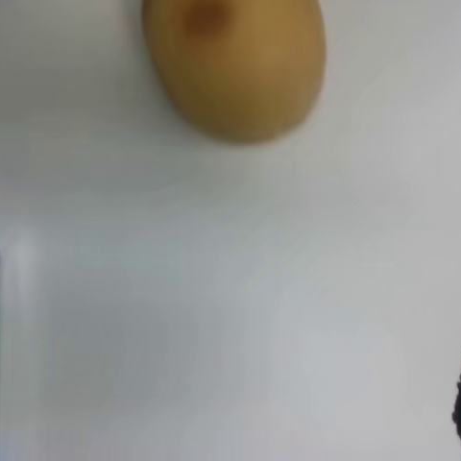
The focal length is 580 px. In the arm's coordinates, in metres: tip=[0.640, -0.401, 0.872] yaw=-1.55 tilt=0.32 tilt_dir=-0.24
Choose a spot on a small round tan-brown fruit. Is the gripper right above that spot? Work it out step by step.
Small round tan-brown fruit: pixel (239, 62)
Spot straight below the gripper: (198, 286)
Offset right in the picture ≈ 0.011 m
Offset up in the picture ≈ 0.078 m
Picture right, in the arm's axes = (cos(yaw), sin(yaw)) = (cos(-1.55), sin(-1.55)) = (0.021, -1.000)
Picture up, in the arm's axes = (-sin(yaw), cos(yaw)) = (1.000, 0.021)
Move = offset right × picture right + offset up × picture up = 0.011 × (0.021, -1.000) + 0.078 × (1.000, 0.021) = (0.078, -0.009) m
New position = tip + move = (0.640, -0.401) + (0.078, -0.009) = (0.718, -0.410) m
Distance to move = √(0.078² + (-0.009)²) = 0.079 m
Lined up (within 0.02 m)? 0.079 ≥ 0.02, so no
